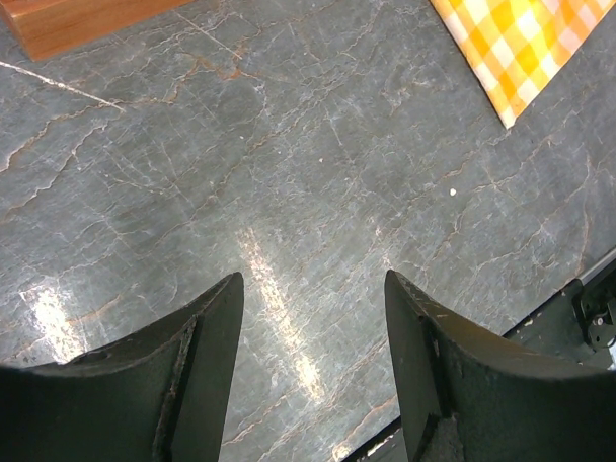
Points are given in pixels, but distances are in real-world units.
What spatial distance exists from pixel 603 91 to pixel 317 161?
414 mm

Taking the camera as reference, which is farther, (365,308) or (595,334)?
(595,334)

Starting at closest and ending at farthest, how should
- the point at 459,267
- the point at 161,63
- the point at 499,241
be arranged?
1. the point at 161,63
2. the point at 459,267
3. the point at 499,241

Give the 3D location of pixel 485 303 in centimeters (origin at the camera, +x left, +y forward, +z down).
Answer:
(-16.9, 37.3, 6.9)

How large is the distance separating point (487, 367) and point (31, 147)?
258 millimetres

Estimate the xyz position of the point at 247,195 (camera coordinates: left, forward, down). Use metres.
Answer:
(0.042, 0.280, -0.025)

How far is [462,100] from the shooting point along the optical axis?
1.221 feet

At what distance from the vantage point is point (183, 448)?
0.083m

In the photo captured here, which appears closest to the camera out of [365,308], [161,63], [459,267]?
[161,63]

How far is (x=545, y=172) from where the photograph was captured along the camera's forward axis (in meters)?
0.421

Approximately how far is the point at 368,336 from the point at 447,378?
24.6 centimetres

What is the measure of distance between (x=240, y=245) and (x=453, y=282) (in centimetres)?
19.9

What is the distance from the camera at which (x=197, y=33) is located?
270mm

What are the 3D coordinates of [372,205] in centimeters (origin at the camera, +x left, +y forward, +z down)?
(-5.2, 32.3, -2.1)

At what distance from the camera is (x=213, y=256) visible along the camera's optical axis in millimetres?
268

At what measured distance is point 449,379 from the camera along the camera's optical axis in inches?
2.97

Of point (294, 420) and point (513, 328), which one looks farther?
point (513, 328)

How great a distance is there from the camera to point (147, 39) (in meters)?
0.256

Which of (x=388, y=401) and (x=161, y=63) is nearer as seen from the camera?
(x=161, y=63)

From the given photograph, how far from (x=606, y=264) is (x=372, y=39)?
15.24 inches

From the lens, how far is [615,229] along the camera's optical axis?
473 millimetres

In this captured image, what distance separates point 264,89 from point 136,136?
0.314ft

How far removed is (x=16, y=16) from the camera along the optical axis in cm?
19.0
